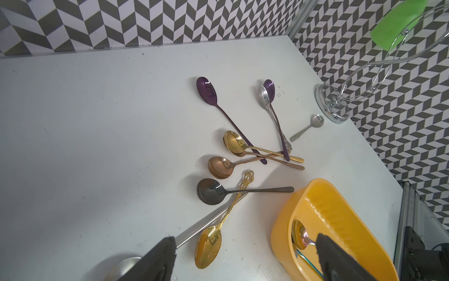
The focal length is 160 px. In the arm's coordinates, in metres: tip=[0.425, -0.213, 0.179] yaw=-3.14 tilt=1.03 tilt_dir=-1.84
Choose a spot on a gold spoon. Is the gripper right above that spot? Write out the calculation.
Gold spoon: pixel (208, 245)
Going straight down, the gripper lands at: (189, 240)
Offset right in the image ≈ 0.025 m
Offset up in the image ≈ -0.005 m
Image right, in the arm's axes = (cos(yaw), sin(yaw)) = (cos(-3.14), sin(-3.14)) = (-1.000, -0.002)
Image up, in the arm's axes = (-sin(yaw), cos(yaw)) = (0.002, -1.000)
Move = offset right × image right + offset up × image up = 0.025 × (-1.000, -0.002) + (-0.005) × (0.002, -1.000) = (-0.025, 0.005) m
New position = tip + move = (0.425, -0.213) + (-0.025, 0.005) = (0.400, -0.208) m
Length of the move = √((-0.025)² + 0.005²) = 0.025 m
Lined up (within 0.02 m)? 0.025 ≥ 0.02, so no
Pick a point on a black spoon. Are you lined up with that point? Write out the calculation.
Black spoon: pixel (211, 191)
Going straight down, the gripper lands at: (189, 240)
Offset right in the image ≈ 0.023 m
Offset up in the image ≈ 0.064 m
Image right, in the arm's axes = (cos(yaw), sin(yaw)) = (cos(-3.14), sin(-3.14)) = (-1.000, -0.002)
Image up, in the arm's axes = (-sin(yaw), cos(yaw)) = (0.002, -1.000)
Move = offset right × image right + offset up × image up = 0.023 × (-1.000, -0.002) + 0.064 × (0.002, -1.000) = (-0.023, -0.064) m
New position = tip + move = (0.425, -0.213) + (-0.023, -0.064) = (0.402, -0.277) m
Length of the move = √((-0.023)² + (-0.064)²) = 0.068 m
Lined up (within 0.02 m)? 0.068 ≥ 0.02, so no
